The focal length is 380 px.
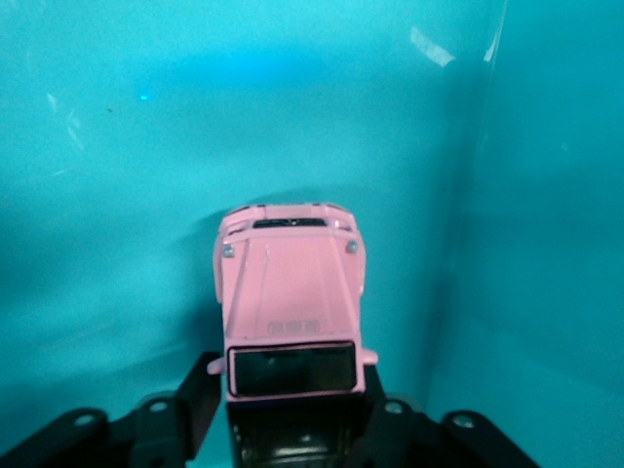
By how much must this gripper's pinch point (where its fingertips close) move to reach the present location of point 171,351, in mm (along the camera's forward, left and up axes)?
(-7, 49, 11)

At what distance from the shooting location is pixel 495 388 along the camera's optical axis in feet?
0.519

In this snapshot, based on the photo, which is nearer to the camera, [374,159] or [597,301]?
[597,301]

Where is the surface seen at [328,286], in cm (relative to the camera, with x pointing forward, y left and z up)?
(12.7, -0.5, -1.7)

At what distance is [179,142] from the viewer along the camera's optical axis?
129 mm

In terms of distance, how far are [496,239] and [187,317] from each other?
0.132m

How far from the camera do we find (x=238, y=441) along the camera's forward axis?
122 millimetres

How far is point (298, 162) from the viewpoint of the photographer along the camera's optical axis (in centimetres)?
14.5

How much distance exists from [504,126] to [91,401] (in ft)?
0.665

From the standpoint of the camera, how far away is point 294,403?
122 mm

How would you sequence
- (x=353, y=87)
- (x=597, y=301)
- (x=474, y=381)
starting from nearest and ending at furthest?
(x=597, y=301)
(x=353, y=87)
(x=474, y=381)

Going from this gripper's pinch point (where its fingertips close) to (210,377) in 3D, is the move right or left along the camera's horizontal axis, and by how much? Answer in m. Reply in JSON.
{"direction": "left", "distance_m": 0.029}

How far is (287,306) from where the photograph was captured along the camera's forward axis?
12.5 cm

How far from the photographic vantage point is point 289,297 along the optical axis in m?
0.125

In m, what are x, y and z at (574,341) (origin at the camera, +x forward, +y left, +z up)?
(0.126, -0.088, -0.036)

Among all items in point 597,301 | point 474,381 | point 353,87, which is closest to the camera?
point 597,301

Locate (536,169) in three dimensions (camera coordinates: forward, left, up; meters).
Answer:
(0.138, -0.082, 0.024)

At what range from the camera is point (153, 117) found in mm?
124

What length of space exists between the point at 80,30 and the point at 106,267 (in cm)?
7.7

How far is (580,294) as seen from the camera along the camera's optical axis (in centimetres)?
12.4

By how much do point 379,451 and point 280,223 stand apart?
0.246 feet

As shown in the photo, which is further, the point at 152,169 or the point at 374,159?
the point at 374,159

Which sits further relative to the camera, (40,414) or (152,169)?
(40,414)

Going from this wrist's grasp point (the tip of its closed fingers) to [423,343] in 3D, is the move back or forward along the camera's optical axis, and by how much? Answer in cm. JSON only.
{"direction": "forward", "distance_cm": 3.3}

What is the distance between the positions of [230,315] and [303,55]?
93 millimetres

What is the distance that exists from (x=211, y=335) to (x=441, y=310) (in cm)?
11.2

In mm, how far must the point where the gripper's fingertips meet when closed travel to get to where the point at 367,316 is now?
46
